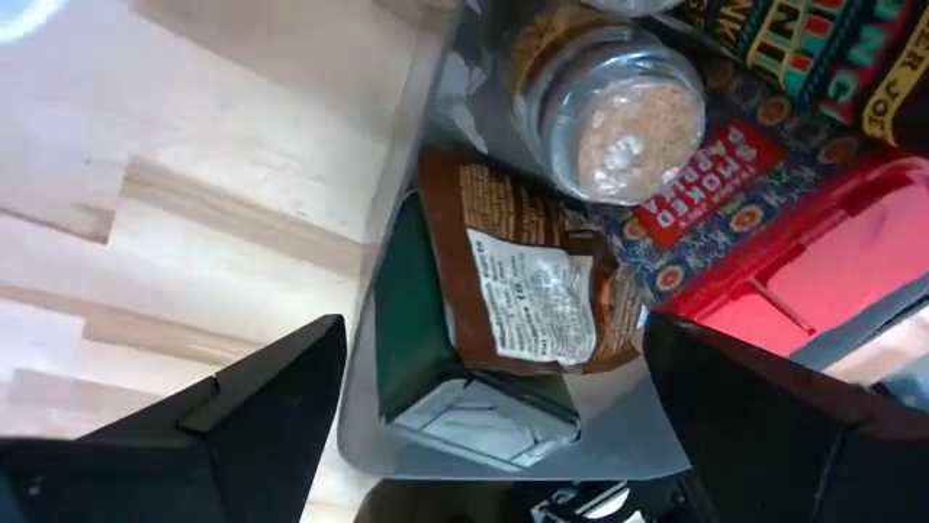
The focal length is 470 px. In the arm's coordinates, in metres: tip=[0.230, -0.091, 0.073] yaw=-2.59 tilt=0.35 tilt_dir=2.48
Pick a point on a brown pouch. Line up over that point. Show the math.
Brown pouch: pixel (530, 269)
Going straight down, the gripper lands at: (478, 228)
Offset right in the picture ~ 0.017 m
Offset up in the picture ~ -0.015 m
Picture right, in the arm's axes = (cos(yaw), sin(yaw)) = (cos(-2.59), sin(-2.59)) = (-0.852, -0.524)
Picture up, in the arm's axes = (-sin(yaw), cos(yaw)) = (0.524, -0.852)
Move = offset right * picture right + offset up * picture up = 0.017 * (-0.852, -0.524) + (-0.015) * (0.524, -0.852) = (-0.022, 0.004) m
Goal = tip + move = (0.230, -0.091) + (-0.022, 0.004) = (0.208, -0.087) m
Length of the move = sqrt((-0.022)**2 + 0.004**2) = 0.022 m
Lined up to begin with (within 0.02 m)? 0.022 >= 0.02, so no
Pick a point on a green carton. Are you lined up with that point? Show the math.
Green carton: pixel (465, 365)
Going straight down, the gripper lands at: (478, 228)
Offset right in the picture ~ -0.009 m
Offset up in the picture ~ -0.013 m
Picture right, in the arm's axes = (cos(yaw), sin(yaw)) = (cos(-2.59), sin(-2.59)) = (-0.852, -0.524)
Picture up, in the arm's axes = (-sin(yaw), cos(yaw)) = (0.524, -0.852)
Move = offset right * picture right + offset up * picture up = -0.009 * (-0.852, -0.524) + (-0.013) * (0.524, -0.852) = (0.001, 0.016) m
Goal = tip + move = (0.230, -0.091) + (0.001, 0.016) = (0.231, -0.075) m
Length of the move = sqrt(0.001**2 + 0.016**2) = 0.016 m
Lined up (within 0.02 m)? 0.016 < 0.02, so yes
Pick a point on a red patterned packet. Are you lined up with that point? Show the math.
Red patterned packet: pixel (726, 180)
Going straight down, the gripper lands at: (478, 228)
Offset right in the picture ~ 0.057 m
Offset up in the picture ~ 0.026 m
Picture right, in the arm's axes = (cos(yaw), sin(yaw)) = (cos(-2.59), sin(-2.59)) = (-0.852, -0.524)
Picture up, in the arm's axes = (-sin(yaw), cos(yaw)) = (0.524, -0.852)
Move = offset right * picture right + offset up * picture up = 0.057 * (-0.852, -0.524) + 0.026 * (0.524, -0.852) = (-0.035, -0.052) m
Goal = tip + move = (0.230, -0.091) + (-0.035, -0.052) = (0.195, -0.143) m
Length of the move = sqrt((-0.035)**2 + (-0.052)**2) = 0.063 m
Lined up (within 0.02 m)? 0.063 >= 0.02, so no
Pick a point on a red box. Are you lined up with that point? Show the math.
Red box: pixel (828, 262)
Going straight down, the gripper lands at: (478, 228)
Offset right in the picture ~ 0.070 m
Offset up in the picture ~ 0.018 m (measured in the arm's xy plane; from this camera angle, the point appears below the landing spot)
Picture right, in the arm's axes = (cos(yaw), sin(yaw)) = (cos(-2.59), sin(-2.59)) = (-0.852, -0.524)
Picture up, in the arm's axes = (-sin(yaw), cos(yaw)) = (0.524, -0.852)
Move = offset right * picture right + offset up * picture up = 0.070 * (-0.852, -0.524) + 0.018 * (0.524, -0.852) = (-0.050, -0.052) m
Goal = tip + move = (0.230, -0.091) + (-0.050, -0.052) = (0.180, -0.143) m
Length of the move = sqrt((-0.050)**2 + (-0.052)**2) = 0.072 m
Lined up (within 0.02 m)? 0.072 >= 0.02, so no
